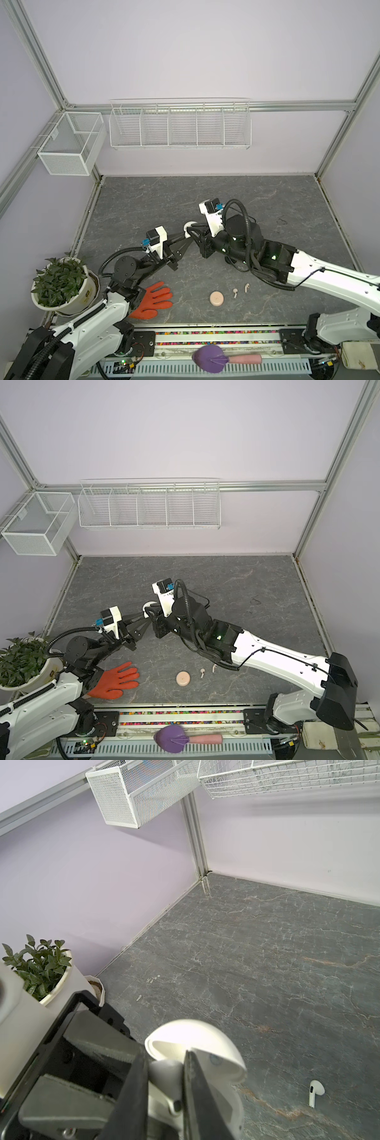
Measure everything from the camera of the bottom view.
1. Could you work out how far sideways the hand needs to shift to line up with the white earbud near (x=166, y=1071), in millimeters? Format: JSON Count right as positive.
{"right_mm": 2}
2. Is the white earbud near (x=166, y=1071) higher or lower than the gripper's aim point in the wrist camera, and by what distance, in millimeters? Format: JSON Use signs: + is up.
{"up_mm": -4}
